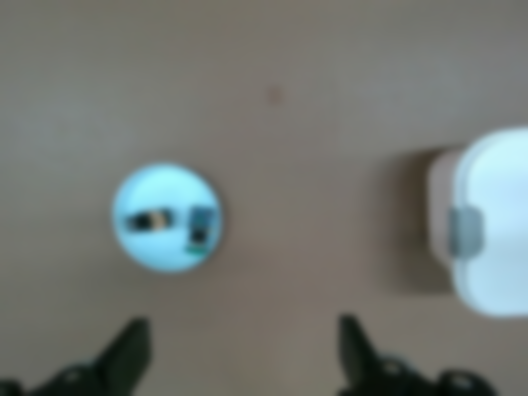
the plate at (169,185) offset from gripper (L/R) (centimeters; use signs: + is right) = -15.7
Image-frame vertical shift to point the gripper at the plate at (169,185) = up
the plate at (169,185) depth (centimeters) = 55.0
